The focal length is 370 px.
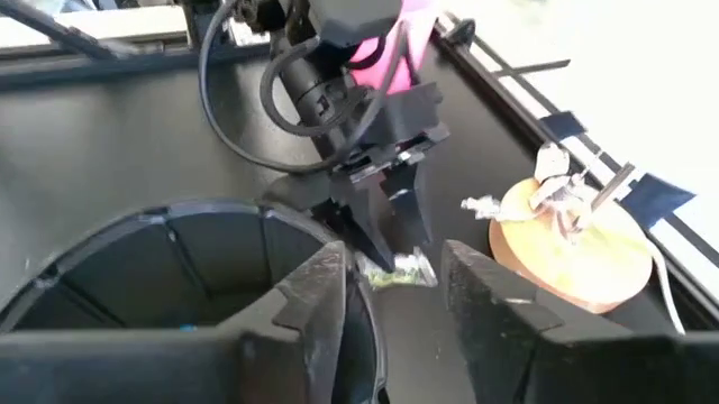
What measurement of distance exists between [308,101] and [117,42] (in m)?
0.42

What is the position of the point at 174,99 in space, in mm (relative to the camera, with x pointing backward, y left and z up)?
(-483, 243, 134)

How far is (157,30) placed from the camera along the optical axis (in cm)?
55.5

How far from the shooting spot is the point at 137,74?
51.2cm

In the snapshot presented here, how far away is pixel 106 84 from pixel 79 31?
68 millimetres

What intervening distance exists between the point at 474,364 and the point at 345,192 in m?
0.19

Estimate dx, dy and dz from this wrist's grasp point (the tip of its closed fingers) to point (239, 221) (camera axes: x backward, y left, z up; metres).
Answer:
(-0.116, 0.083, 0.005)

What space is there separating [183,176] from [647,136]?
406 mm

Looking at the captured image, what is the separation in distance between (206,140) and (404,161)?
25.6 cm

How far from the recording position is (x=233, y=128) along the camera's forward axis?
0.46m

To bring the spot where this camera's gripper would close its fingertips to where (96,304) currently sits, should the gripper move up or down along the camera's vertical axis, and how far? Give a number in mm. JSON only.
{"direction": "down", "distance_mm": 41}

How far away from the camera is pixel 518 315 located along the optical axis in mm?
67

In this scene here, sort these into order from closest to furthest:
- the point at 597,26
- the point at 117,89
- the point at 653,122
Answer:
1. the point at 653,122
2. the point at 597,26
3. the point at 117,89

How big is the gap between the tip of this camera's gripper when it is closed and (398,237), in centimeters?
26.2

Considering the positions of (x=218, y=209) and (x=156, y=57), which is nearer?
(x=218, y=209)

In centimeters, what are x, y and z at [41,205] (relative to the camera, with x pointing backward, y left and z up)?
(-36.6, 32.1, -0.6)

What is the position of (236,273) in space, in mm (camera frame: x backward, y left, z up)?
(-261, 87, -53)

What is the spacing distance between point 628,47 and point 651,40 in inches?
0.42

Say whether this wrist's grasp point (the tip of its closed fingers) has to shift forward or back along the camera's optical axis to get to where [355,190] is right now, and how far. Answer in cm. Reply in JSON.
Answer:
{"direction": "forward", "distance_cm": 16.2}

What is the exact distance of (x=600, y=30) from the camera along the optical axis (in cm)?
21.1

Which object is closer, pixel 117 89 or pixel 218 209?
pixel 218 209

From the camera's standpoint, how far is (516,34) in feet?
7.89

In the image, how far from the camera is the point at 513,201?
35.9 cm

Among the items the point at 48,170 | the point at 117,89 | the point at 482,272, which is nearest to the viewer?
the point at 482,272

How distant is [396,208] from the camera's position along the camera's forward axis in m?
0.34

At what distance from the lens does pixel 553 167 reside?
364mm

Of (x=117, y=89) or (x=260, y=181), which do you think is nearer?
(x=260, y=181)
